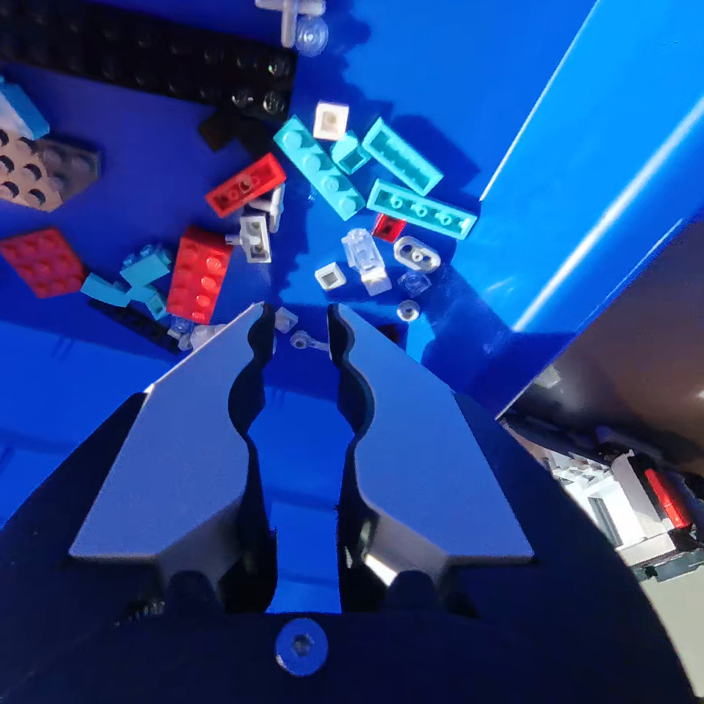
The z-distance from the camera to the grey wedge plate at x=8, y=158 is 11.6 cm.
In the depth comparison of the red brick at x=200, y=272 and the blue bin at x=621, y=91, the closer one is the blue bin.
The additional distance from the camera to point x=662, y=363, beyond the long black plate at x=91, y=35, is 9.0 cm.
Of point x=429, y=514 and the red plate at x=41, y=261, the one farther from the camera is the red plate at x=41, y=261.
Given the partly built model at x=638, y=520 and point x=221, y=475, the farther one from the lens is the partly built model at x=638, y=520.
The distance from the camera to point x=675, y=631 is 39.6 cm.
